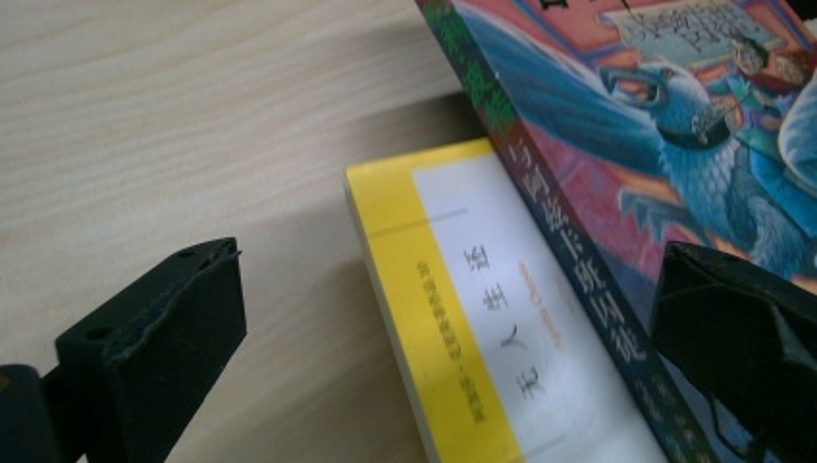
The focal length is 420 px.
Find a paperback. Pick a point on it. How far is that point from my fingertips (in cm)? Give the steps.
Where the fingertips would meet: at (443, 259), depth ≈ 11.4 cm
Paperback: at (521, 398), depth ≈ 10.9 cm
Ahead = object depth − fingertip depth = 10.9 − 11.4 = -0.5 cm
Right of the fingertips ≈ 2.0 cm
Down from the fingertips ≈ 3.6 cm
Total distance = √(ahead² + right² + down²) = √((-0.5)² + 2.0² + 3.6²) = 4.1 cm
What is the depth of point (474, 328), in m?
0.114
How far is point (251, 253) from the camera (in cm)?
15.7
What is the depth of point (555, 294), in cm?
12.3
